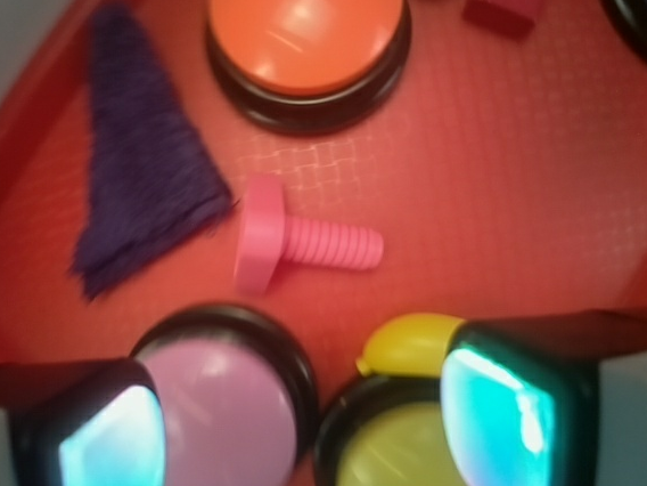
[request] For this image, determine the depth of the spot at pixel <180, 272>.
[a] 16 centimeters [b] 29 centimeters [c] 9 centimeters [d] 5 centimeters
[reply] [a] 16 centimeters
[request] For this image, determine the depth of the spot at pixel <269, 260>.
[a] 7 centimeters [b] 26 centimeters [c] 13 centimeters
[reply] [c] 13 centimeters
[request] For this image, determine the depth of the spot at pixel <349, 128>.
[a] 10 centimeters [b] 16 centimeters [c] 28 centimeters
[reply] [b] 16 centimeters
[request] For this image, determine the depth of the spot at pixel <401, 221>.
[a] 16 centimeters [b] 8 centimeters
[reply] [a] 16 centimeters
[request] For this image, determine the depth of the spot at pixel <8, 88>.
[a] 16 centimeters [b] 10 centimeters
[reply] [a] 16 centimeters
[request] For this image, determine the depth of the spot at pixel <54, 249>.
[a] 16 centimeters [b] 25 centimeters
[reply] [a] 16 centimeters
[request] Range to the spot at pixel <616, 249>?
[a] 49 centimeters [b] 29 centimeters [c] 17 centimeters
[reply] [c] 17 centimeters
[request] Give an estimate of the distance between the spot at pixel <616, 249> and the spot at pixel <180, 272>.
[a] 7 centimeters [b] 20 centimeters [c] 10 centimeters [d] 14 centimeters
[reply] [b] 20 centimeters
